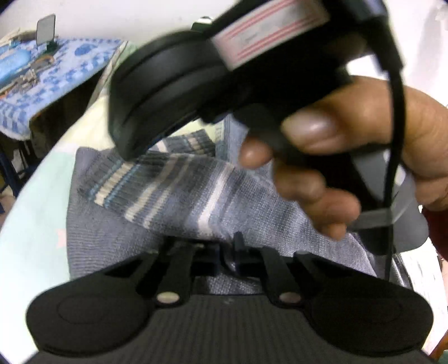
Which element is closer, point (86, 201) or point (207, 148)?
point (86, 201)

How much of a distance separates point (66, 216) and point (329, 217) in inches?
7.06

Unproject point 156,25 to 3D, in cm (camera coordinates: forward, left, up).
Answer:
(47.6, 23.0, 50.2)

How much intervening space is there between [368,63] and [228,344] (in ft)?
2.675

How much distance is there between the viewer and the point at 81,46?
0.354 meters

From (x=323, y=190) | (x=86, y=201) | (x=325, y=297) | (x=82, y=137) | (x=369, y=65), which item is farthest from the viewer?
(x=369, y=65)

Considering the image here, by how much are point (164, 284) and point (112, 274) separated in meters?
0.026

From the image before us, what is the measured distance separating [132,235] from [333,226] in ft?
0.394

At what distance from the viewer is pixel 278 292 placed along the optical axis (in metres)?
0.063

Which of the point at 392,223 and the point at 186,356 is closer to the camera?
the point at 186,356

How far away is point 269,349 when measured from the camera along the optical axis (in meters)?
0.040

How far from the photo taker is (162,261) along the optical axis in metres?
0.085

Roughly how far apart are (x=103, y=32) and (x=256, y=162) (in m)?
0.769

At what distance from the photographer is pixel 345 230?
0.084 metres

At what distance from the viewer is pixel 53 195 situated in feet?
0.461

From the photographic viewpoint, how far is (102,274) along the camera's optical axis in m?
0.066

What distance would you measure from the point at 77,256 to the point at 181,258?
0.289 ft

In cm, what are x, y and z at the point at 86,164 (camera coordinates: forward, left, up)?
(15.1, 12.6, 1.9)

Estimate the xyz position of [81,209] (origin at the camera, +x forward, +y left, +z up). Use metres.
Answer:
(0.131, 0.115, -0.017)

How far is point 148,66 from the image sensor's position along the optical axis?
0.041 meters

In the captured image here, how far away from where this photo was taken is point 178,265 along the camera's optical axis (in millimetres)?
81

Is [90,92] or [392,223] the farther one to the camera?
[90,92]

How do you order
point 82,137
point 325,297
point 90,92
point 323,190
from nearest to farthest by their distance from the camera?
1. point 325,297
2. point 323,190
3. point 82,137
4. point 90,92
